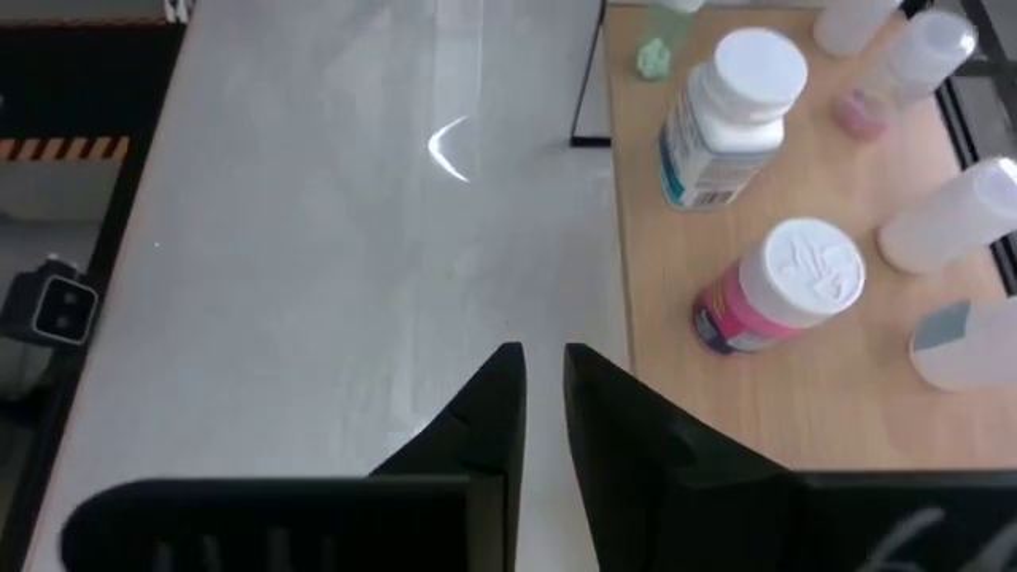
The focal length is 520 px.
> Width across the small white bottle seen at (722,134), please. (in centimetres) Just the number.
4.9
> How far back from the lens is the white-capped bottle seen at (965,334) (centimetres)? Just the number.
21.8
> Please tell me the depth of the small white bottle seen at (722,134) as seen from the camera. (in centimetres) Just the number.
22.3
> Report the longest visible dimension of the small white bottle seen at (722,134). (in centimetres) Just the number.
8.9
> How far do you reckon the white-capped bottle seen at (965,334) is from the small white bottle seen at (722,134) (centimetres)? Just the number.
13.4
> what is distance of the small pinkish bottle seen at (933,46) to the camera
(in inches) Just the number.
9.6
